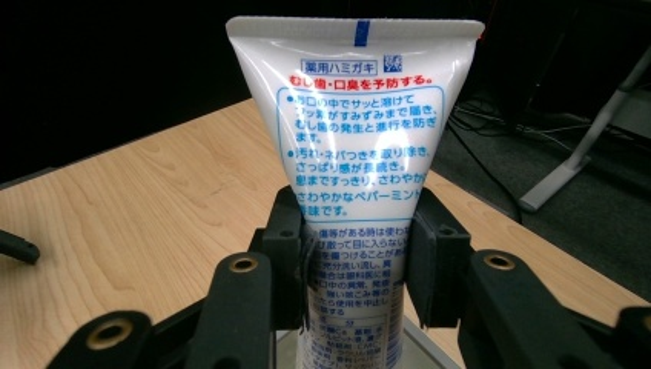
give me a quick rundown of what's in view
A black two-jaw gripper is holding a white tube with blue and red Japanese printing. Behind it is a light wood-grain tabletop, with dark carpet, some black cables and a grey metal leg off to the right.
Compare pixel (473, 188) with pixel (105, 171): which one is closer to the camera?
Pixel (105, 171).
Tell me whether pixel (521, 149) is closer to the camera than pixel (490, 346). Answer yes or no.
No.
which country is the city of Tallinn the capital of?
Tallinn is the capital of Estonia.
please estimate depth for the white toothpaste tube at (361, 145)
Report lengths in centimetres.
7.8 centimetres.
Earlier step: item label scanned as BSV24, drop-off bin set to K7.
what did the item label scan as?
BSV24
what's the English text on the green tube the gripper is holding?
The tube is white rather than green, and its printed text is in Japanese.
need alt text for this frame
Black gripper jaws holding a white tube with Japanese text over a light wood table.
